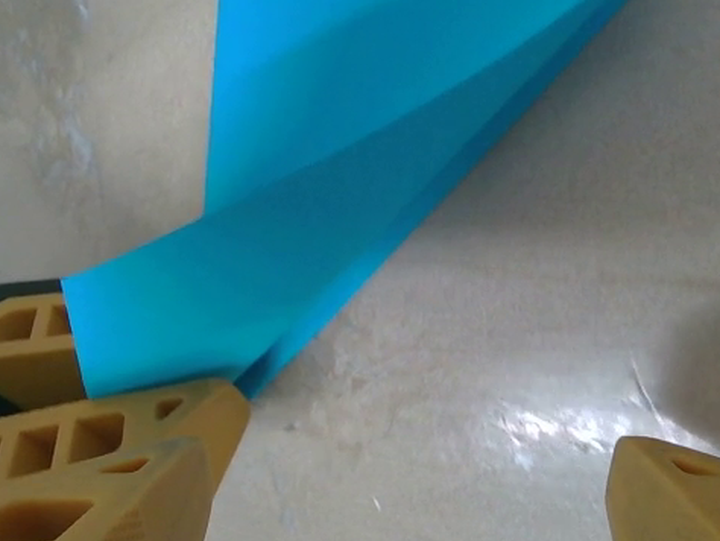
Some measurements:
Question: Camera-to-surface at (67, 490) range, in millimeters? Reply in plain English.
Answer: The scene depth at the surface at (67, 490) is 77 millimetres.

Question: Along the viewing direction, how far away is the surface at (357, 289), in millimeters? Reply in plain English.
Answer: The surface at (357, 289) sits 136 millimetres from the camera.

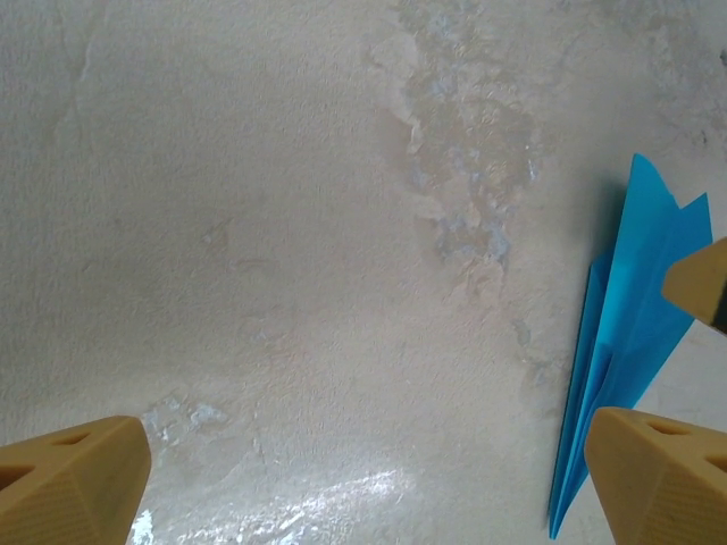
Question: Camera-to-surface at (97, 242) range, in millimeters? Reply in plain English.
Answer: The scene depth at the surface at (97, 242) is 124 millimetres.

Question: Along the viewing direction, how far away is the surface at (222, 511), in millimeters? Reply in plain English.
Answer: The surface at (222, 511) sits 139 millimetres from the camera.

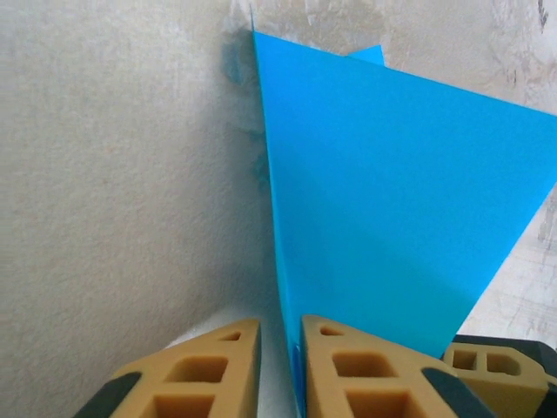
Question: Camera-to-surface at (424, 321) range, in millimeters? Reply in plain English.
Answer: The scene depth at the surface at (424, 321) is 110 millimetres.

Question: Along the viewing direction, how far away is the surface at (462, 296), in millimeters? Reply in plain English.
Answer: The surface at (462, 296) sits 106 millimetres from the camera.

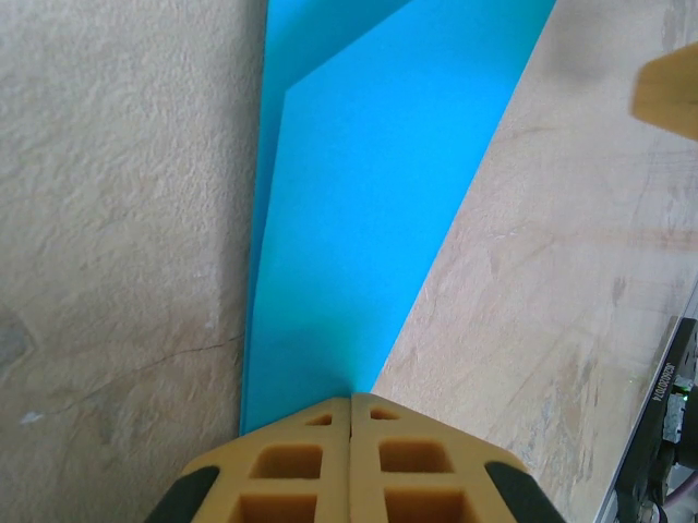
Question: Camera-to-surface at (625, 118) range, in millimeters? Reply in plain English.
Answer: The scene depth at the surface at (625, 118) is 218 millimetres.

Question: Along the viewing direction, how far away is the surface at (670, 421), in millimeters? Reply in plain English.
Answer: The surface at (670, 421) sits 317 millimetres from the camera.

